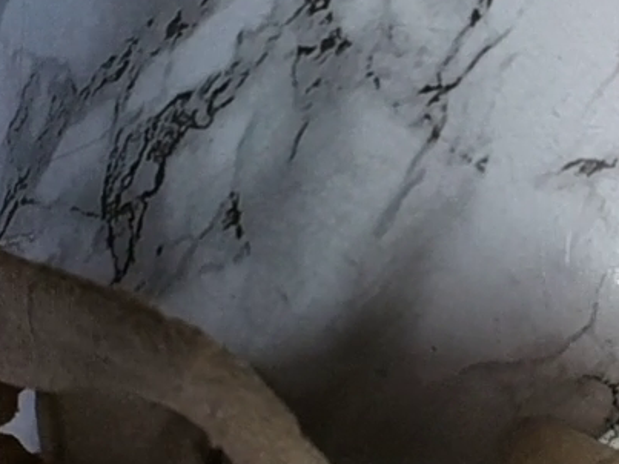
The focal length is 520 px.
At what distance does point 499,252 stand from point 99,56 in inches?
3.25

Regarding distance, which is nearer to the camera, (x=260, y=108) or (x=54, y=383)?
(x=54, y=383)

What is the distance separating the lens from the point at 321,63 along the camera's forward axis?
85mm

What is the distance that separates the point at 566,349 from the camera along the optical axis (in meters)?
0.087

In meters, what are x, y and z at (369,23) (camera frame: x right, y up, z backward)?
(0.009, 0.035, -0.083)

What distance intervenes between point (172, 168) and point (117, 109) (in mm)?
16

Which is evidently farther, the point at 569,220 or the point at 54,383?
the point at 569,220

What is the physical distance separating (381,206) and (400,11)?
0.034 m

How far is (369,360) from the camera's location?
0.092m

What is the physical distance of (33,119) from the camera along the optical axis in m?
0.094

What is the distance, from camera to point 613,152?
80 millimetres

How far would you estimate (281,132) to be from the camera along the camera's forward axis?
0.088 metres

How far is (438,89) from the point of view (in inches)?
3.26

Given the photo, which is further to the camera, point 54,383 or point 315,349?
point 315,349

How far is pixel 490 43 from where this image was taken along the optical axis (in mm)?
80

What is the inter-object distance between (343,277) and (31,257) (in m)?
0.065

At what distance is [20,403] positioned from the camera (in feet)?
0.344

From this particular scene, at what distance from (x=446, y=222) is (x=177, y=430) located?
0.065m

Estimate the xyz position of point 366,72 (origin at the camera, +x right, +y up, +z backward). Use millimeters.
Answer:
(9, 27, -84)

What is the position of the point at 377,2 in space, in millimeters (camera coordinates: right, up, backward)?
(11, 39, -82)

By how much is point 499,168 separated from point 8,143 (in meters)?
0.097
